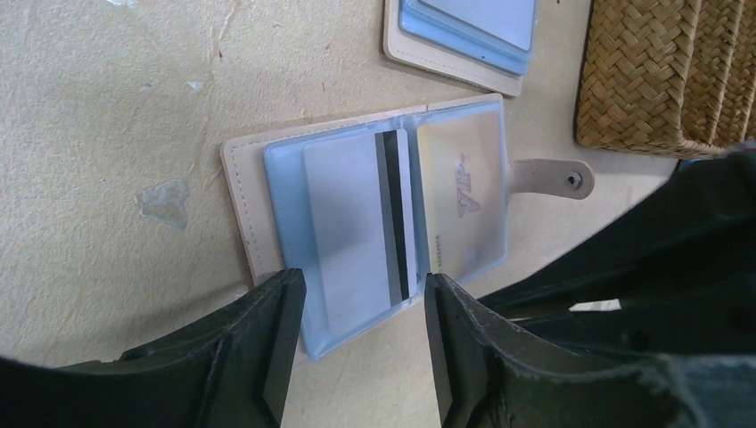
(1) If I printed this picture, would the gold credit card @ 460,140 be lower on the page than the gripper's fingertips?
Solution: no
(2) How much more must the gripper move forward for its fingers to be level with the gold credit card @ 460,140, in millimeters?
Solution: 77
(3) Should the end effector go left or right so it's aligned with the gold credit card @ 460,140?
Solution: right
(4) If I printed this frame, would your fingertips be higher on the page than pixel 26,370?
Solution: yes
